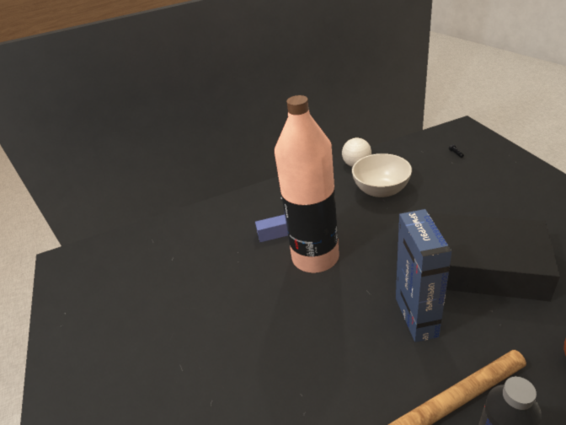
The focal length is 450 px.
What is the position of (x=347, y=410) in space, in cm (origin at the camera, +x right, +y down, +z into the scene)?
(8.7, 26.5, 60.0)

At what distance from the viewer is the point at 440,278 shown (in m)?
0.584

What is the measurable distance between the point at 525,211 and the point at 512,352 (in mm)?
347

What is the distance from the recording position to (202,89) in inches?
42.50

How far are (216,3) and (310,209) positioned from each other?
55.9 centimetres

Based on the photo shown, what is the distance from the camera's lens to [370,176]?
0.986 meters

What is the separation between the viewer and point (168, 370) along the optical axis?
68.5 cm

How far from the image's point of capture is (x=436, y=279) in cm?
58.4

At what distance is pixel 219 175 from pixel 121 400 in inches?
27.05

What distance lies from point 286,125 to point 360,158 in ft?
1.241

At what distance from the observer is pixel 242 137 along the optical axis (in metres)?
1.188

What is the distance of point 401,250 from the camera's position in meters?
0.645

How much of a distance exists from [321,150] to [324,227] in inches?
5.57

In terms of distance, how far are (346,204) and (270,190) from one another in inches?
7.05

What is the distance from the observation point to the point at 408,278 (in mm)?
634

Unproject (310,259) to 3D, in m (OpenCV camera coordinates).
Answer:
(0.048, 0.081, 0.781)

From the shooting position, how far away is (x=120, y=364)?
70.5 cm

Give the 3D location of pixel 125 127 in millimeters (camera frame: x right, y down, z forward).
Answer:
(-370, -200, 1065)
